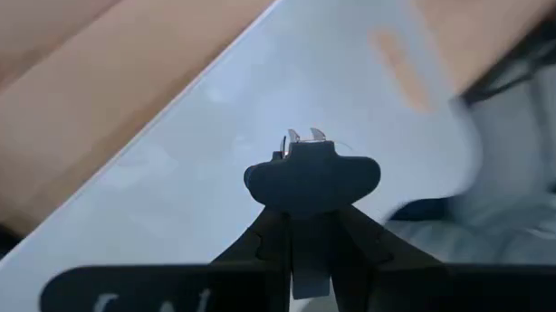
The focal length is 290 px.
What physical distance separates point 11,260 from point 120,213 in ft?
0.201

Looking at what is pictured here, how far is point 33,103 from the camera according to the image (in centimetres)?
15.5

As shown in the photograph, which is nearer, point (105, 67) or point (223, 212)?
point (105, 67)

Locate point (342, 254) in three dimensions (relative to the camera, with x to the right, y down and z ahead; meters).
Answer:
(0.017, 0.026, 0.077)

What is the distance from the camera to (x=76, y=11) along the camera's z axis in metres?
0.151

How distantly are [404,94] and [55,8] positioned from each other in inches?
9.55

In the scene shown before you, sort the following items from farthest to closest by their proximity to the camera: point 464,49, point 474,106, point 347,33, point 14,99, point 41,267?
point 474,106, point 464,49, point 347,33, point 41,267, point 14,99

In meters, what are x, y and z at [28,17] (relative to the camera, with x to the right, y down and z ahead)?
(-0.122, -0.068, 0.145)

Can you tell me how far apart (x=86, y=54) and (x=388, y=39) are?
0.205 meters

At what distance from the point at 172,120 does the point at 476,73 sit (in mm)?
276

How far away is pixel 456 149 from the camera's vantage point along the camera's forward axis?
0.958 ft

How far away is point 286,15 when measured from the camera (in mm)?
191

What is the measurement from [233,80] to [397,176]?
17.6 cm

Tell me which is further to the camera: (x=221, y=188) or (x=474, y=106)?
(x=474, y=106)

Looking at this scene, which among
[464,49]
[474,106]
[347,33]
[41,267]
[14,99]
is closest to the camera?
[14,99]

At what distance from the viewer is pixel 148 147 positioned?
181 mm

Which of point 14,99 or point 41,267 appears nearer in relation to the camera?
point 14,99

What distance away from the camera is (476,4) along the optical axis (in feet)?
0.821

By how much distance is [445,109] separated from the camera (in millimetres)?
272

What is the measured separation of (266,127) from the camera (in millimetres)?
208

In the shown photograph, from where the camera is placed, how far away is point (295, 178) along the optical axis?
0.083 metres

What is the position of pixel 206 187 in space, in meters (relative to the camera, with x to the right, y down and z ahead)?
(-0.048, 0.022, 0.201)

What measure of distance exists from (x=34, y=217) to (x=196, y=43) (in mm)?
139
